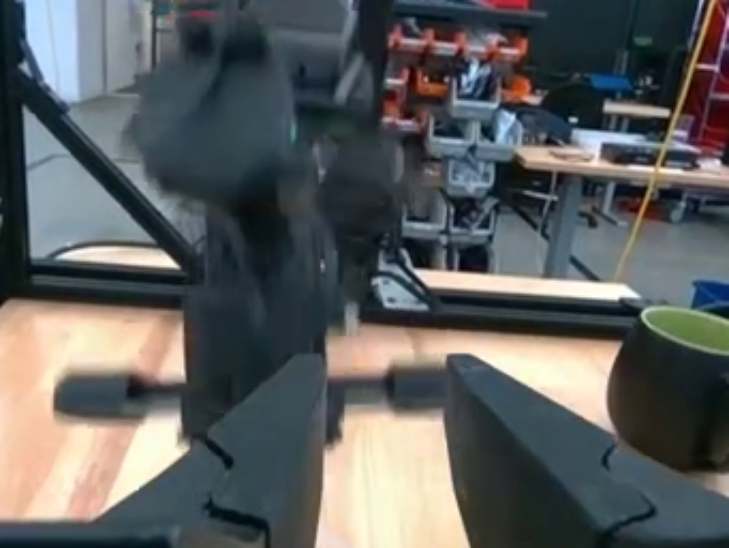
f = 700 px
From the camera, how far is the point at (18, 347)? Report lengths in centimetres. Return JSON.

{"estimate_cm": 59.9}

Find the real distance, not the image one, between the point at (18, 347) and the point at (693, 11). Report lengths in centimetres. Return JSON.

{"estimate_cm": 486.4}

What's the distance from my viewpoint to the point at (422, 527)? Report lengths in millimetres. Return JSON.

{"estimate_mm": 447}

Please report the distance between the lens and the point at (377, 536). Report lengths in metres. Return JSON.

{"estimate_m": 0.434}

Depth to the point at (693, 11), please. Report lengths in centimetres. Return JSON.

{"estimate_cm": 447.6}

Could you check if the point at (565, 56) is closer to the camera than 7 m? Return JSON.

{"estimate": true}

